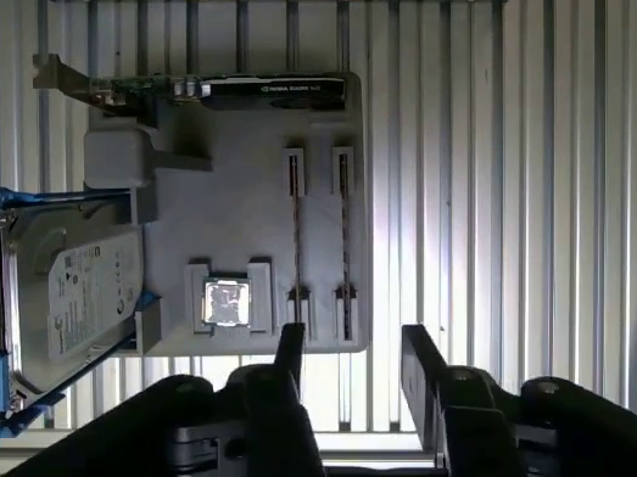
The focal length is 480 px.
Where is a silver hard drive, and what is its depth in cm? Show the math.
Location: (59, 297)
Edges: (50, 204), (67, 379)
Span in the image = sqrt((67 - 50)^2 + (379 - 204)^2) = 176 px
True span ≈ 9.8 cm
Depth = focal length * true span / span in the image = 480 * 9.8 / 176 = 26.7 cm
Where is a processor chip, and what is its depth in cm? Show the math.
Location: (227, 295)
Edges: (226, 279), (226, 325)
Span in the image = 325 - 279 = 46 px
True span ≈ 3.5 cm
Depth = focal length * true span / span in the image = 480 * 3.5 / 46 = 36.5 cm
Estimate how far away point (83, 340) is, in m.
0.281
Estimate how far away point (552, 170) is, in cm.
37.3
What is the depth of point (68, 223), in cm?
27.1
